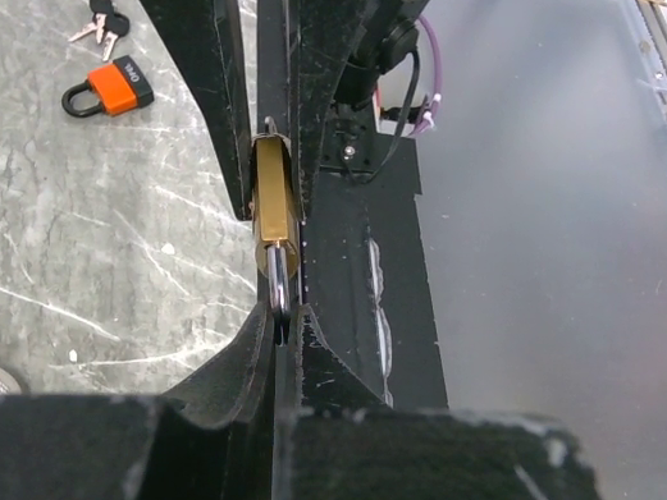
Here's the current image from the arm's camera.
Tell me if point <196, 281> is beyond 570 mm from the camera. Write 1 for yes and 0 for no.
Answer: 0
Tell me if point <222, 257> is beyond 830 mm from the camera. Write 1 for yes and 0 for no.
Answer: 0
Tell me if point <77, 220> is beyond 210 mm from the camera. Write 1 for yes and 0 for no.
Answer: 1
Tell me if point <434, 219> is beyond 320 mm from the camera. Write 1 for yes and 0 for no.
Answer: 1
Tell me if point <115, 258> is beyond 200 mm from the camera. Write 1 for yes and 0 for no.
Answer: 1
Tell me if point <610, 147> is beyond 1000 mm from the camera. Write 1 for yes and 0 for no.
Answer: 0
